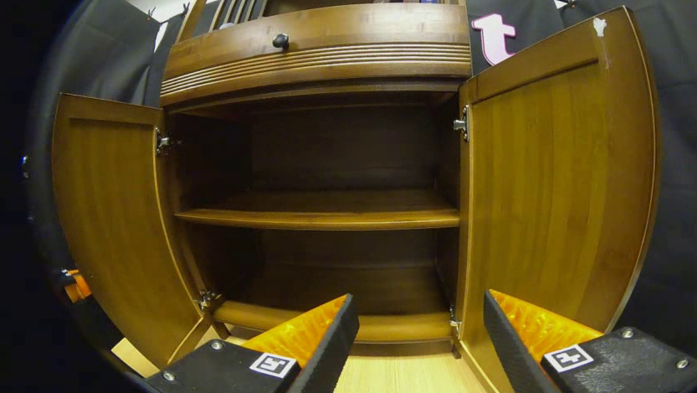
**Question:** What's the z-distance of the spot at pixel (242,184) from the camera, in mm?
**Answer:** 791 mm

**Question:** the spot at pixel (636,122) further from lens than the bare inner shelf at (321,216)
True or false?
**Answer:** false

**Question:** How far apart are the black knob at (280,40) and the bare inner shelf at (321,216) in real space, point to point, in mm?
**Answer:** 340 mm

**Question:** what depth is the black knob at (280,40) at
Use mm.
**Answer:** 348 mm

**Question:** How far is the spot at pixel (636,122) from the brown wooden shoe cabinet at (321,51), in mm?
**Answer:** 410 mm

